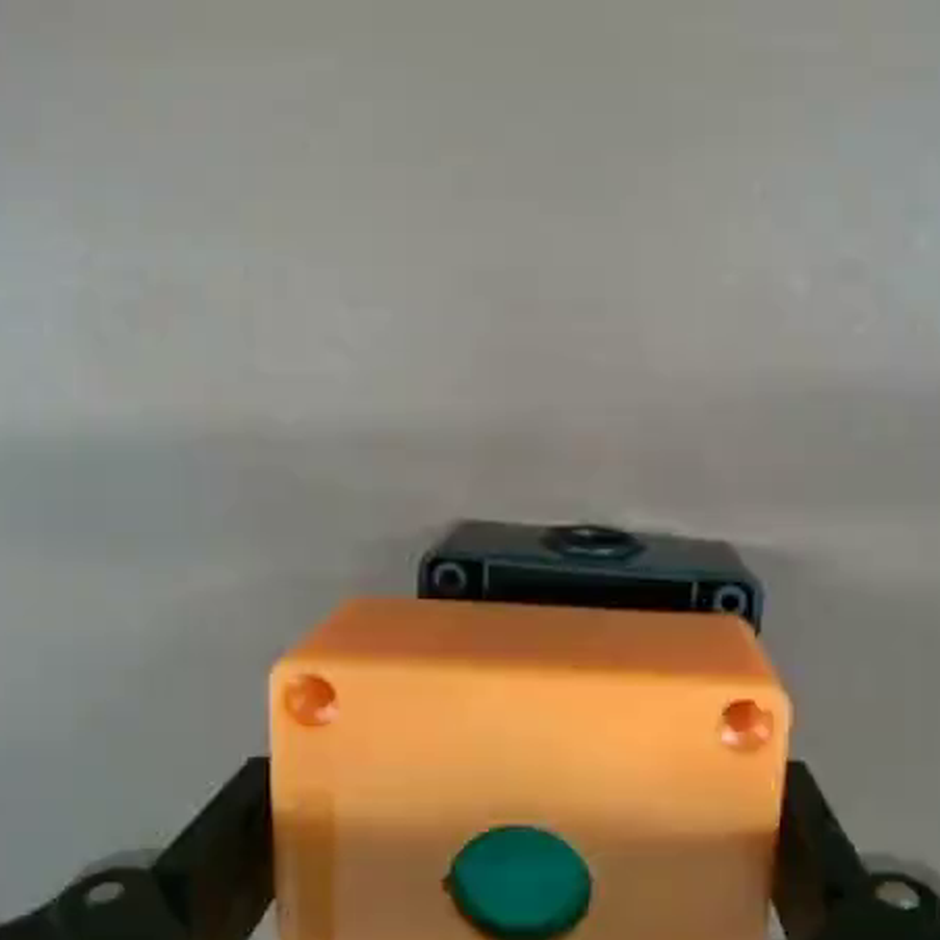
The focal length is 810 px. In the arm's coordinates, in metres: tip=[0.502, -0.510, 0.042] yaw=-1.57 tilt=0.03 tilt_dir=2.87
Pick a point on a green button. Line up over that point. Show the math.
Green button: pixel (518, 876)
Spot straight below the gripper: (532, 772)
Offset right in the picture ≈ 0.001 m
Offset up in the picture ≈ 0.004 m
Picture right, in the arm's axes = (cos(yaw), sin(yaw)) = (cos(-1.57), sin(-1.57)) = (0.001, -1.000)
Picture up, in the arm's axes = (-sin(yaw), cos(yaw)) = (1.000, 0.001)
Move = offset right × picture right + offset up × picture up = 0.001 × (0.001, -1.000) + 0.004 × (1.000, 0.001) = (0.004, -0.001) m
Target = tip + move = (0.502, -0.510) + (0.004, -0.001) = (0.506, -0.511) m
Length of the move = √(0.004² + (-0.001)²) = 0.004 m
Lined up already (within 0.02 m)? 0.004 < 0.02, so yes
